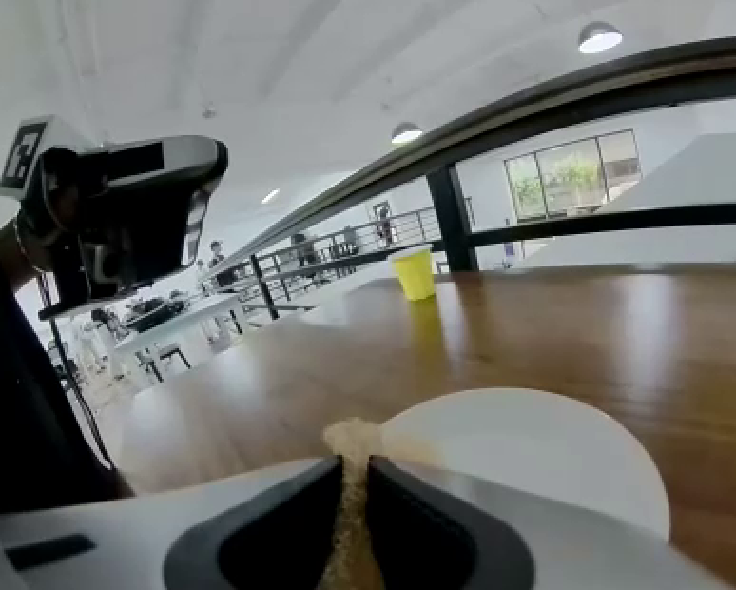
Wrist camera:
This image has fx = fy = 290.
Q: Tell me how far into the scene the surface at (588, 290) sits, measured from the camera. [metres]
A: 0.31
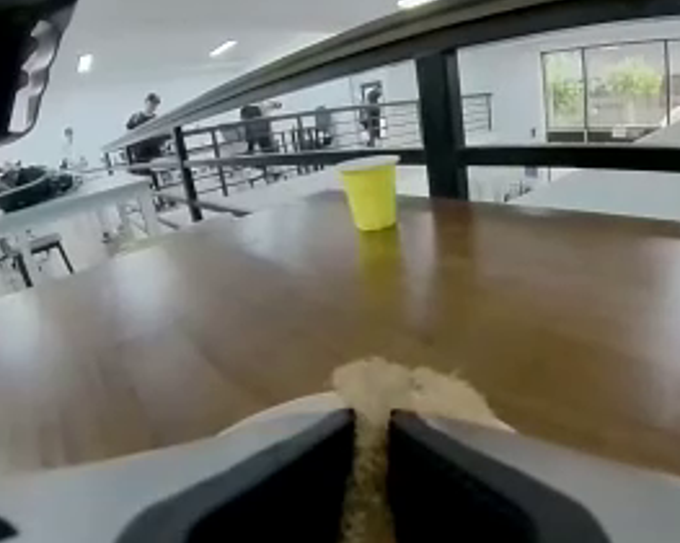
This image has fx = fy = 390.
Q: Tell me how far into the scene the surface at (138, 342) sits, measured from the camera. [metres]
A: 0.29
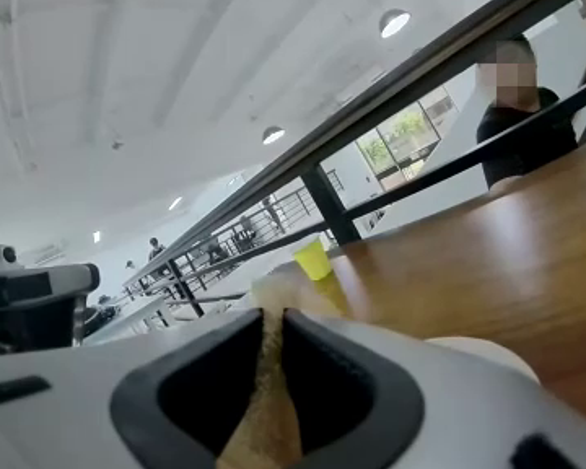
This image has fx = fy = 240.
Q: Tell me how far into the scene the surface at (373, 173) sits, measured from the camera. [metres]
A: 6.88
